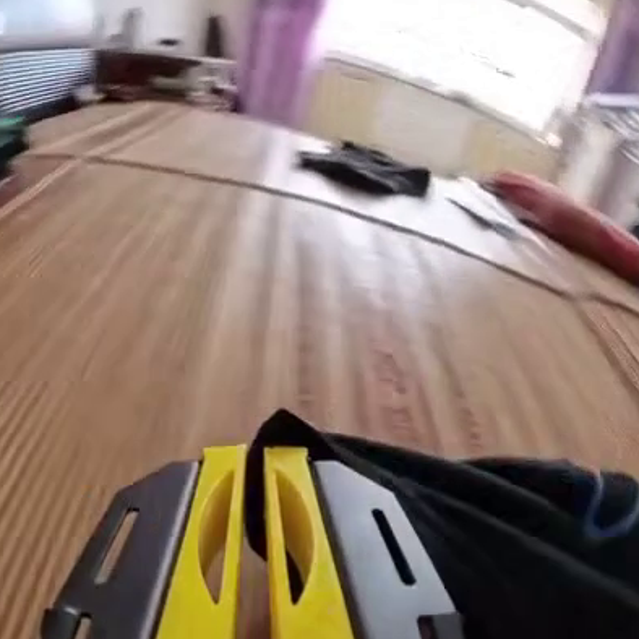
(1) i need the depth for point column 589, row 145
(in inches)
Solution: 128.2
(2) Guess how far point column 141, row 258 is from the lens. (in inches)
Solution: 23.9
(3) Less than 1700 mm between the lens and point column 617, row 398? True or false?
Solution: True.
